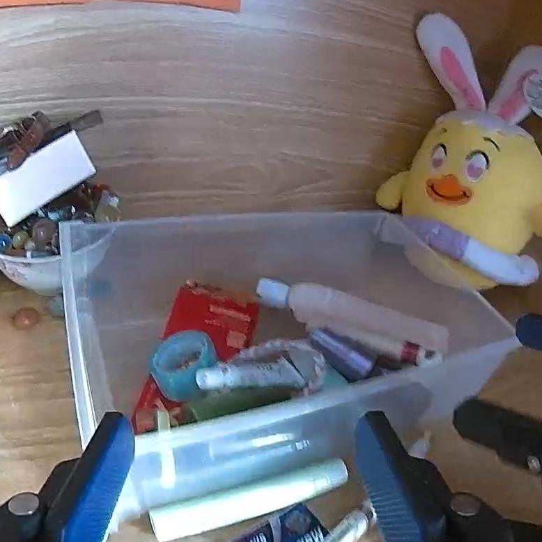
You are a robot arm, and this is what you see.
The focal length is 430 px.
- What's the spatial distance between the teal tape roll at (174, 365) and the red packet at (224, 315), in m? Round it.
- ~0.06 meters
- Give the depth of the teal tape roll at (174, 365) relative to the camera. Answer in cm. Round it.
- ~23 centimeters
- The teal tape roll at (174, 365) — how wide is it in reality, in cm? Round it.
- ~4 centimeters
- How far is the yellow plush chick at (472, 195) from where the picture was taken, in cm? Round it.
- ~33 centimeters
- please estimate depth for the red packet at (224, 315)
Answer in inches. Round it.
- ~11 inches
